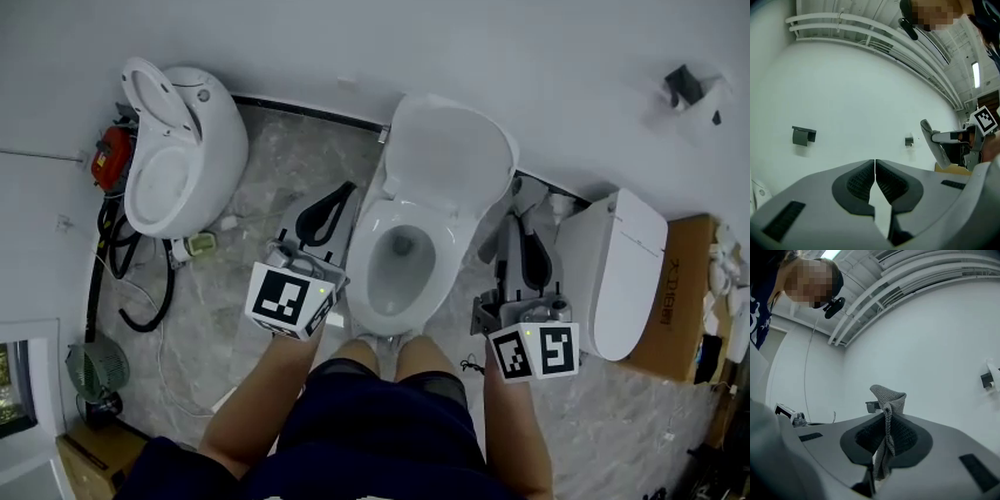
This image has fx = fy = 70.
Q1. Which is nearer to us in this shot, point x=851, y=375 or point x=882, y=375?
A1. Point x=882, y=375

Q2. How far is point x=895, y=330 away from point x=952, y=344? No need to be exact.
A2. 77 centimeters

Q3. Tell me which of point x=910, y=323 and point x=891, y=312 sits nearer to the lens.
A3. Point x=910, y=323

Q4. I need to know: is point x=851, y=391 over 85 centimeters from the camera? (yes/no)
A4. Yes

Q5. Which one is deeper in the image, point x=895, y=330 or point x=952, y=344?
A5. Point x=895, y=330

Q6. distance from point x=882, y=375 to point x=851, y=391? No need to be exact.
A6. 83 centimeters

